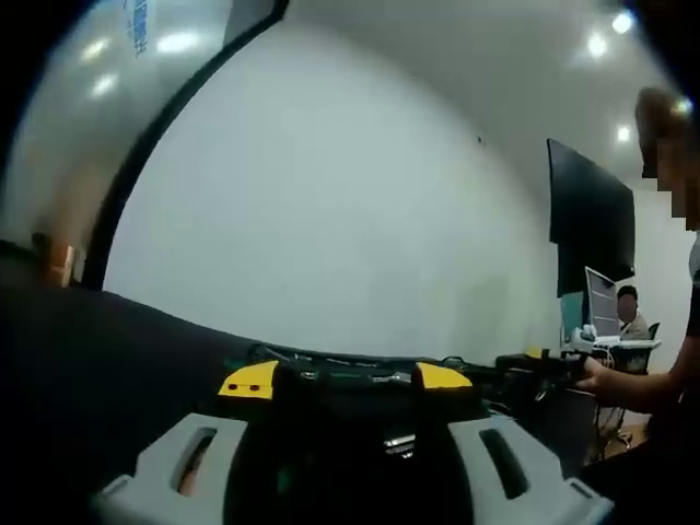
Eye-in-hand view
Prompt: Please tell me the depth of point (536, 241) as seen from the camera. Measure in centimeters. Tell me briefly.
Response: Close to 178 centimeters.

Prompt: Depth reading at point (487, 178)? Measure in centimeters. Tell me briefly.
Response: I'd say 137 centimeters.

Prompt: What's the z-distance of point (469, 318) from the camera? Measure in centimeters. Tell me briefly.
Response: It's 106 centimeters away.

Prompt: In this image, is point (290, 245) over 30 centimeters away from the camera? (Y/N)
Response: Y

